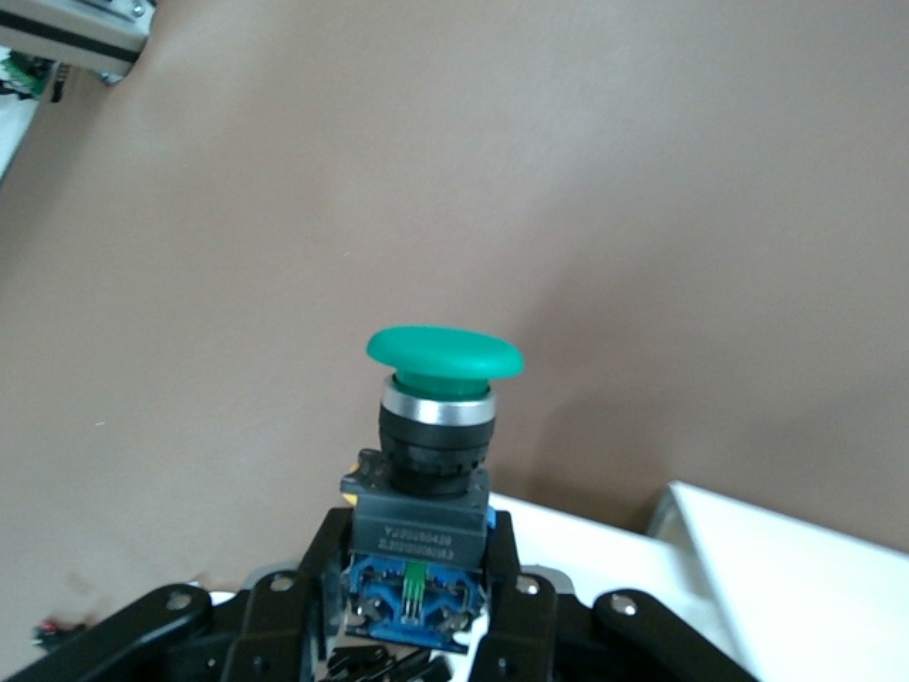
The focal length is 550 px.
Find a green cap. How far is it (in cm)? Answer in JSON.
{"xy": [441, 363], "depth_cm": 13.1}
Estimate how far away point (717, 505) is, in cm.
44.3
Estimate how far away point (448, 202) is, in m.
0.434
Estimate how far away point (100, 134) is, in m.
0.466
